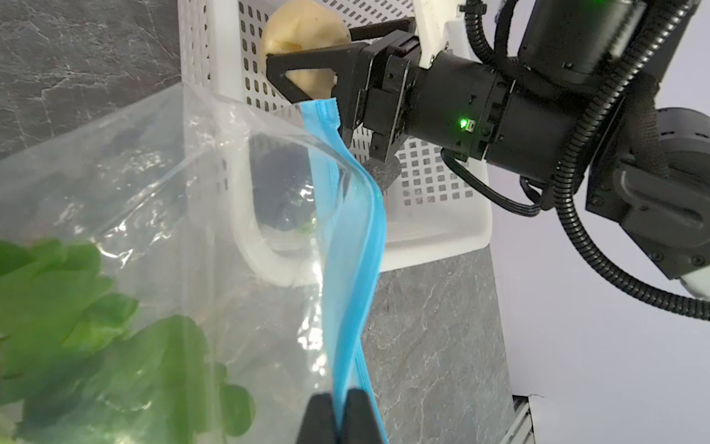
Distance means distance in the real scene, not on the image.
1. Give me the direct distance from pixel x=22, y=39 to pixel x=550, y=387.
Close to 0.856 m.
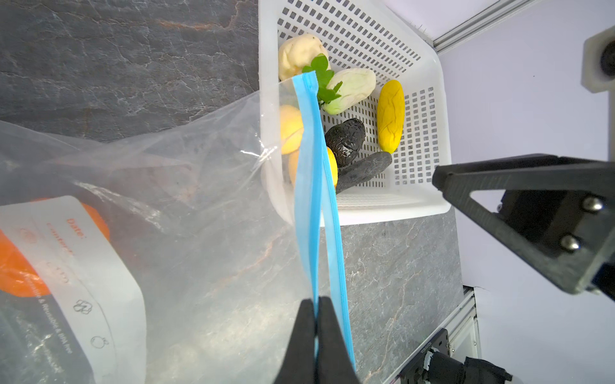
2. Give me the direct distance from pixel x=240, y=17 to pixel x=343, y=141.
Close to 0.201 m.
